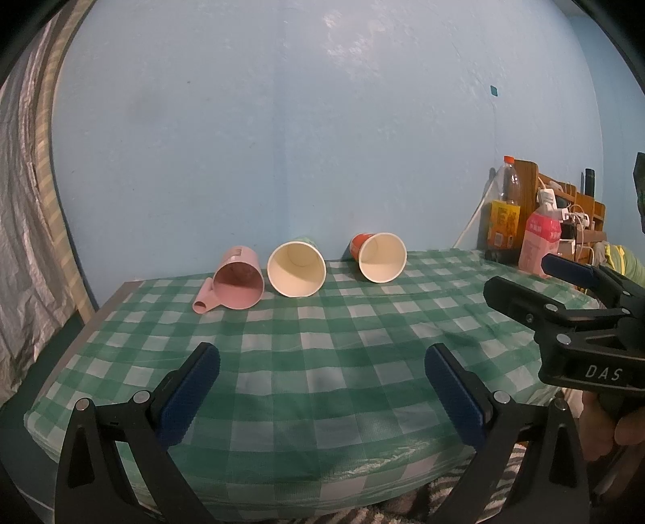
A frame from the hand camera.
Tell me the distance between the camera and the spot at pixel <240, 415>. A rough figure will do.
About 180 mm from the camera.
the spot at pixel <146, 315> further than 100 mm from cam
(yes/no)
yes
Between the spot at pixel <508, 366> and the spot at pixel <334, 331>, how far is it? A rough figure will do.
Around 221 mm, point to point.
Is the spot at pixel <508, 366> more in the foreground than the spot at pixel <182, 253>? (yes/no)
yes
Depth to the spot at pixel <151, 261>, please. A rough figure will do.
I'd say 429 mm.
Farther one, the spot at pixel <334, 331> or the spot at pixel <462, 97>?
Farther: the spot at pixel <462, 97>
